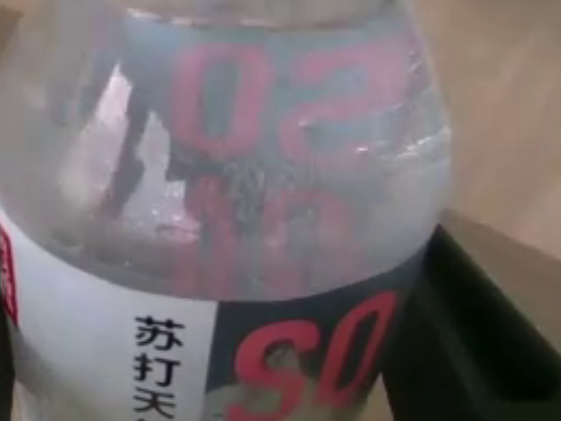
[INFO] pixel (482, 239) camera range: 495 mm
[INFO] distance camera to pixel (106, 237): 74 mm
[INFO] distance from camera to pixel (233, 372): 82 mm
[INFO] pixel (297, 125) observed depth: 75 mm
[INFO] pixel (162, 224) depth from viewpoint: 73 mm
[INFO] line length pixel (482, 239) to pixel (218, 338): 438 mm
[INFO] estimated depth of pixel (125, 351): 80 mm
